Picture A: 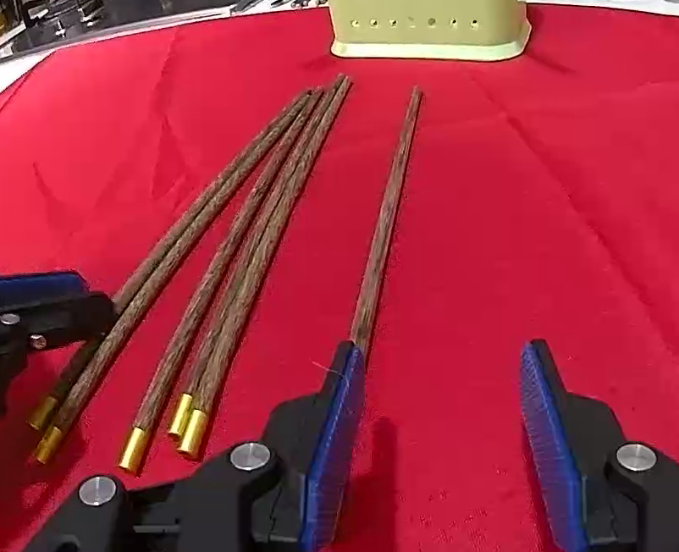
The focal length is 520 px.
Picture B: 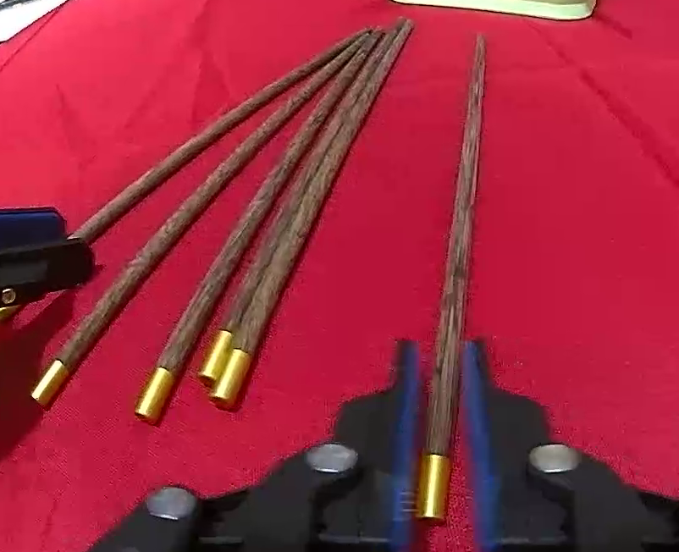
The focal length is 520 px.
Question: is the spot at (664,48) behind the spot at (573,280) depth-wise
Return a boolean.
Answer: true

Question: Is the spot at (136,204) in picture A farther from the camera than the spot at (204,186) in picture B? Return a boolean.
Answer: true

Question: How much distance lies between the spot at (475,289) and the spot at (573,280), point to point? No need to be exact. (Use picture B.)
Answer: 3 centimetres

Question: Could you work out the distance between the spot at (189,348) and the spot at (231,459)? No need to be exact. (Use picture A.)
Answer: 12 centimetres

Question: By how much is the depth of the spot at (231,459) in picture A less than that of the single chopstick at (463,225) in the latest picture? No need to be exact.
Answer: 8 centimetres

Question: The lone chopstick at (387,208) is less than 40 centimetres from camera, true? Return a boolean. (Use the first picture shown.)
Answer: true

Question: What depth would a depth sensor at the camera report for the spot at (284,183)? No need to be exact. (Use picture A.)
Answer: 25 centimetres

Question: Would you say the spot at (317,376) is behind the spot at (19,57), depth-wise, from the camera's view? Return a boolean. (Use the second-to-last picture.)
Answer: false

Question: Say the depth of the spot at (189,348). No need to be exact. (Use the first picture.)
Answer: 19 centimetres

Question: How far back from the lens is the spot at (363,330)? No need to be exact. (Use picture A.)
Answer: 18 centimetres

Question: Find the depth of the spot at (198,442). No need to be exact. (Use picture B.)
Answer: 13 centimetres

